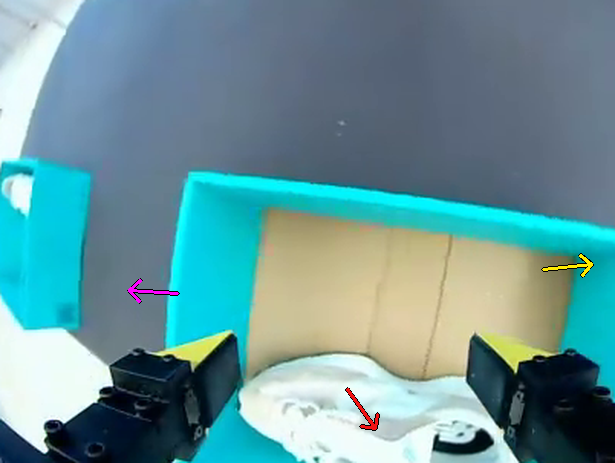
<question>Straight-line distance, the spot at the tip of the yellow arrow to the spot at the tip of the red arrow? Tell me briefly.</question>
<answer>Just about 250mm.</answer>
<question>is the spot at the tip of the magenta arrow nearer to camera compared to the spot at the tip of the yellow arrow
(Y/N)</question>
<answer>N.</answer>
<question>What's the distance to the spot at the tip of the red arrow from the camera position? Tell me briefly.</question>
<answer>About 225mm from the camera.</answer>
